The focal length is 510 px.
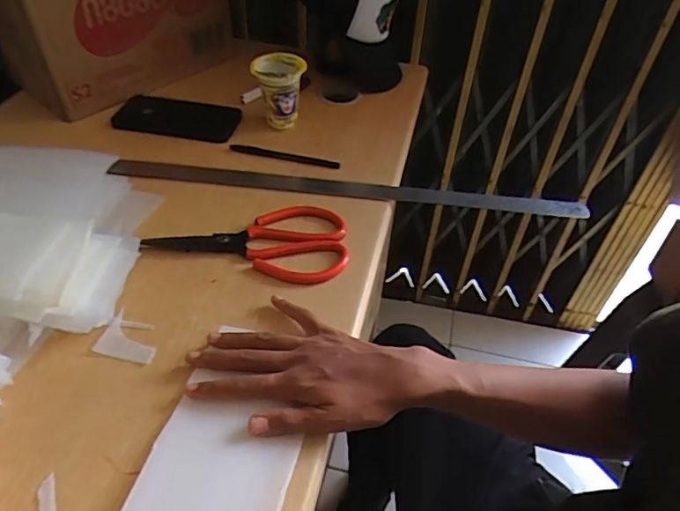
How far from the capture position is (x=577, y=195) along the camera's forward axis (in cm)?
116.7

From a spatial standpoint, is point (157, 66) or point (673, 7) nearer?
point (157, 66)

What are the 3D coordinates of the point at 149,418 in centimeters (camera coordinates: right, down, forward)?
(-15.1, 12.9, 40.6)

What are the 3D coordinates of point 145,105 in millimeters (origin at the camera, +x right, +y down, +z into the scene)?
(-266, -206, 703)

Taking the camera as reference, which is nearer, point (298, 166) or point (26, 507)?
point (26, 507)

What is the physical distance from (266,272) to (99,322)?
158 millimetres

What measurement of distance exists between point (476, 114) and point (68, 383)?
1.047 metres

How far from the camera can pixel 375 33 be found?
29.15 inches

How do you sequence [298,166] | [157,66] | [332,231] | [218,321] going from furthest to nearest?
[157,66]
[298,166]
[332,231]
[218,321]

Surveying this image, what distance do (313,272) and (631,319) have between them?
70.7 centimetres

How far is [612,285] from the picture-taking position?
1306 millimetres

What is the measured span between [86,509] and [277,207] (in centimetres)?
34.4

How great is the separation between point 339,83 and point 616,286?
930 mm

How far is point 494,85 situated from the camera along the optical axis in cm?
117.1

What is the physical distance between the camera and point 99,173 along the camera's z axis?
0.591 metres

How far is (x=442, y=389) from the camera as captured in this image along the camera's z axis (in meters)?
0.401

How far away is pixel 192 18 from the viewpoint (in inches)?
28.86

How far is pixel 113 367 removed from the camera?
1.428ft

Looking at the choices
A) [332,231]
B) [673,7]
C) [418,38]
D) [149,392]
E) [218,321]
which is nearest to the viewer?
[149,392]

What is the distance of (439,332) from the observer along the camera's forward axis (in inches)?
55.84

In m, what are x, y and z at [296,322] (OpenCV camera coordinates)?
(-0.040, 0.061, 0.465)

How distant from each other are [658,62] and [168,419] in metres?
1.017

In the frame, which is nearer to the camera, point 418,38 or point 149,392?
point 149,392
